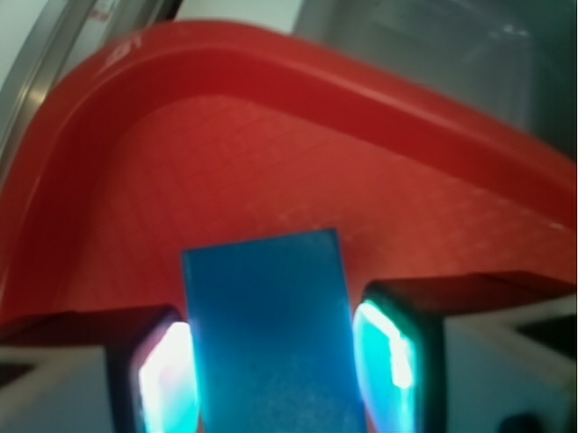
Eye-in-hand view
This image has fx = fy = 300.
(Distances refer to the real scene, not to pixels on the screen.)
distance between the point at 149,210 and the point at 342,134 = 7 centimetres.
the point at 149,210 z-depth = 10 centimetres.
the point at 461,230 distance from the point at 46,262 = 14 centimetres.
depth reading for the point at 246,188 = 10 centimetres.
